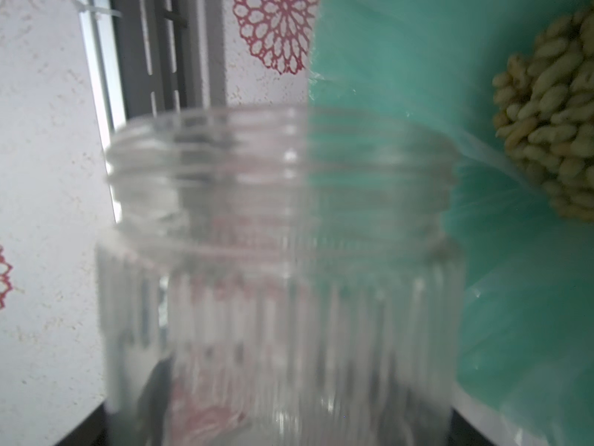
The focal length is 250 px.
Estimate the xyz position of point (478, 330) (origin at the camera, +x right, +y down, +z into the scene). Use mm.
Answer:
(92, 51, 134)

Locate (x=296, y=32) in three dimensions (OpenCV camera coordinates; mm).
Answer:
(-3, -289, 402)

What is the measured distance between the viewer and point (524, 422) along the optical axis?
10.0cm

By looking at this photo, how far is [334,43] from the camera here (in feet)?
0.560

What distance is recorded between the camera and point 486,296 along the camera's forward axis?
155mm

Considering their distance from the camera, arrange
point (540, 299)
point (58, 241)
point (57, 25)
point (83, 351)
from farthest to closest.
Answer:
1. point (83, 351)
2. point (58, 241)
3. point (57, 25)
4. point (540, 299)

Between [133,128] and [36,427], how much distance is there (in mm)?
464

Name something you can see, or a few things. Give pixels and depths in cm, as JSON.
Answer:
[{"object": "moldy peanuts", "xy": [572, 116], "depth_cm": 20.2}]

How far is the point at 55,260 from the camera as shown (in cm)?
31.8

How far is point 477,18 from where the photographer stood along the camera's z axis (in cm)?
18.0

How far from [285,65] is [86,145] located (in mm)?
309

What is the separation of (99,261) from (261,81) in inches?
13.00

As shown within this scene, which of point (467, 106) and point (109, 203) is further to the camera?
point (109, 203)

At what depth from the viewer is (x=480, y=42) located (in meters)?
0.190

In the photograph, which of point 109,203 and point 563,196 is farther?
point 109,203

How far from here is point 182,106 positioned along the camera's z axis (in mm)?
284

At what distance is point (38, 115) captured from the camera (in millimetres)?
272

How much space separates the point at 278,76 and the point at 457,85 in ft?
0.934
